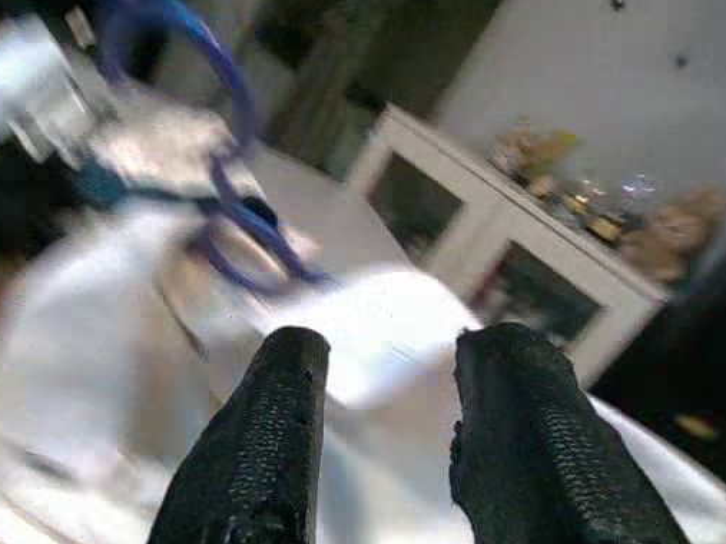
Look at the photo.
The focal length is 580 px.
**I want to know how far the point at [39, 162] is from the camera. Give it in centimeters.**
19.0

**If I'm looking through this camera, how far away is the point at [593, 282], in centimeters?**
112.9

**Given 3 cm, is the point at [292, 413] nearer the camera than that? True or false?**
False

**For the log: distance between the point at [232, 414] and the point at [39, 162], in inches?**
6.3

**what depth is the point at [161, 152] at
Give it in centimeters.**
79.4

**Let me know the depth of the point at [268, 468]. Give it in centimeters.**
6.1

